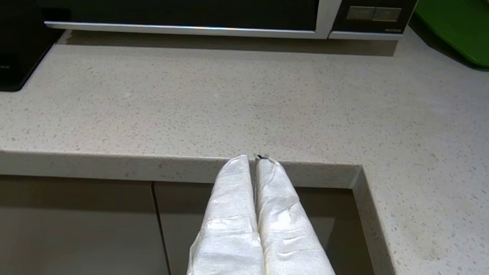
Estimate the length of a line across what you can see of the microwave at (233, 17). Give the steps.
Physical size: about 47.4 cm
Edge pixels: (43, 17), (410, 17)
Size in pixels = 410 - 43 = 367 px
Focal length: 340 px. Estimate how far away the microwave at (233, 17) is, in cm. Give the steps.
Depth = focal length * physical size / size in pixels = 340 * 47.4 / 367 = 43.9 cm
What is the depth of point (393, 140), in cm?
35.2
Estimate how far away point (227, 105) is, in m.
0.383
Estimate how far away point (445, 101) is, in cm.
38.9
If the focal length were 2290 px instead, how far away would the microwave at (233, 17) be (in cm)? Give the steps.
Depth = focal length * physical size / size in pixels = 2290 * 47.4 / 367 = 295.8 cm
